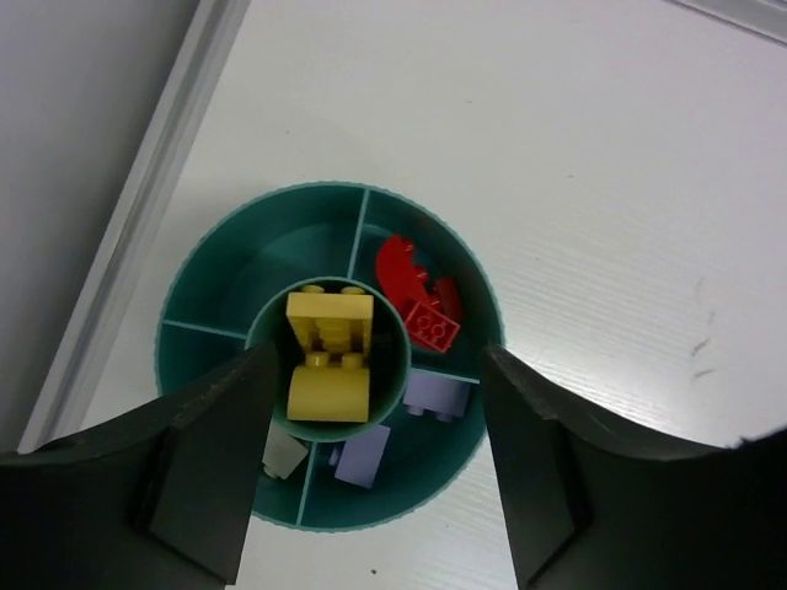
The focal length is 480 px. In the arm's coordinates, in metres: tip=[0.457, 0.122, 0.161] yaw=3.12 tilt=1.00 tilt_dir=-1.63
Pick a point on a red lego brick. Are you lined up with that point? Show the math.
Red lego brick: pixel (433, 331)
Where the gripper would land if lowered vertically: (374, 355)
Error right in the picture ≈ 0.029 m
Error up in the picture ≈ 0.012 m
Picture right, in the arm's axes = (cos(yaw), sin(yaw)) = (cos(3.12), sin(3.12)) = (-1.000, 0.022)
Picture up, in the arm's axes = (-sin(yaw), cos(yaw)) = (-0.022, -1.000)
Move = error right * picture right + error up * picture up = 0.029 * (-1.000, 0.022) + 0.012 * (-0.022, -1.000) = (-0.029, -0.011) m
New position = tip + move = (0.457, 0.122) + (-0.029, -0.011) = (0.428, 0.111) m
Distance to move = sqrt((-0.029)^2 + (-0.011)^2) = 0.031 m
Lined up (within 0.02 m)? 0.031 >= 0.02, so no
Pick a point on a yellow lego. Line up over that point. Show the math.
Yellow lego: pixel (328, 392)
Where the gripper would land if lowered vertically: (374, 355)
Error right in the picture ≈ -0.018 m
Error up in the picture ≈ -0.014 m
Picture right, in the arm's axes = (cos(yaw), sin(yaw)) = (cos(3.12), sin(3.12)) = (-1.000, 0.022)
Picture up, in the arm's axes = (-sin(yaw), cos(yaw)) = (-0.022, -1.000)
Move = error right * picture right + error up * picture up = -0.018 * (-1.000, 0.022) + (-0.014) * (-0.022, -1.000) = (0.018, 0.014) m
New position = tip + move = (0.457, 0.122) + (0.018, 0.014) = (0.475, 0.136) m
Distance to move = sqrt(0.018^2 + 0.014^2) = 0.023 m
Lined up before the move (within 0.02 m)? 0.023 >= 0.02, so no
